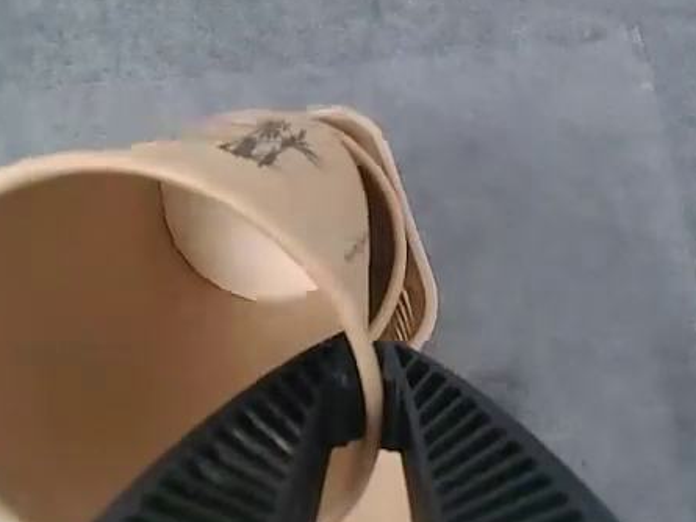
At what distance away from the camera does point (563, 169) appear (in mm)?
355

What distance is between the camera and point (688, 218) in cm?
34.3

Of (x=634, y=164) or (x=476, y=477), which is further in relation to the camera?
(x=634, y=164)

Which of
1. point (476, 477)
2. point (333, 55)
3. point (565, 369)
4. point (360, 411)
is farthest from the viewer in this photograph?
point (333, 55)

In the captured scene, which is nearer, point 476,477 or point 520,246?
point 476,477

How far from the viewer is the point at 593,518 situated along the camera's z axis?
0.086 metres

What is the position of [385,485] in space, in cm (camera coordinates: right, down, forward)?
(1.3, 7.6, 24.6)

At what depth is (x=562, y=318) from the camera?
331mm

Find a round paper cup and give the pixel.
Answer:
[96,319]

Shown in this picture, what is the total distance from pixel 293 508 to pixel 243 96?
0.314 m

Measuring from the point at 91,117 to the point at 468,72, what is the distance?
0.202 meters

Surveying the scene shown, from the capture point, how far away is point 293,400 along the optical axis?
0.112 meters

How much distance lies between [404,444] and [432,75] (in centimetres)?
29.9

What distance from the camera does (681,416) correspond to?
31.2 cm

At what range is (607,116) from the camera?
36.3 cm

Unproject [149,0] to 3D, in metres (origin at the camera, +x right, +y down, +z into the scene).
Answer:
(-0.112, -0.148, 0.408)

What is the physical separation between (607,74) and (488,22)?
71 mm

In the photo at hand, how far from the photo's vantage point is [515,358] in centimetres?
32.6
